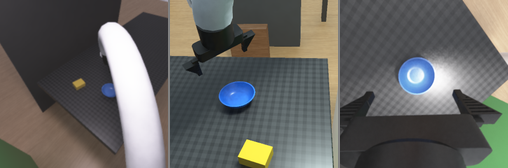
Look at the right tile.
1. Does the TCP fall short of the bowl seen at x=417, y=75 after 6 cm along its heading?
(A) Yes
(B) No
A
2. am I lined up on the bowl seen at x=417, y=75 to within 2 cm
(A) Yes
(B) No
B
